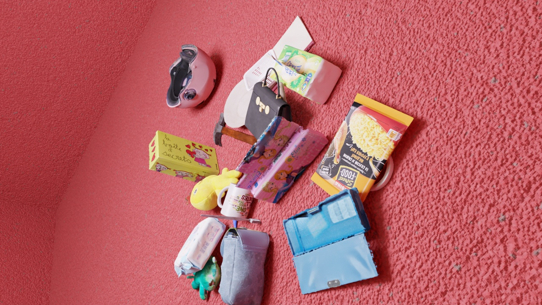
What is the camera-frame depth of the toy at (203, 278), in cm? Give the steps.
Opposite edges: (193, 289), (219, 267)
Real size parallel to the image plane ≈ 10.0 cm
Size in pixels = √((219 − 193)² + (289 − 267)²) = 34 px
Focal length ≈ 390 px
Depth = focal length × real size ÷ size in pixels = 390 × 10.0 ÷ 34 = 114.7 cm
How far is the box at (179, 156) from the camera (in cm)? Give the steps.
Opposite edges: (148, 149), (219, 169)
Real size parallel to the image plane ≈ 24.6 cm
Size in pixels = √((219 − 148)² + (169 − 149)²) = 74 px
Depth = focal length × real size ÷ size in pixels = 390 × 24.6 ÷ 74 = 129.6 cm
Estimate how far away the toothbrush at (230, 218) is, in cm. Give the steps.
Opposite edges: (200, 215), (261, 221)
Real size parallel to the image plane ≈ 15.7 cm
Size in pixels = √((261 − 200)² + (221 − 215)²) = 61 px
Depth = focal length × real size ÷ size in pixels = 390 × 15.7 ÷ 61 = 100.4 cm
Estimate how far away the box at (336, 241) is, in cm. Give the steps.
Opposite edges: (328, 197), (351, 283)
Real size parallel to the image plane ≈ 18.6 cm
Size in pixels = √((351 − 328)² + (283 − 197)²) = 89 px
Depth = focal length × real size ÷ size in pixels = 390 × 18.6 ÷ 89 = 81.5 cm
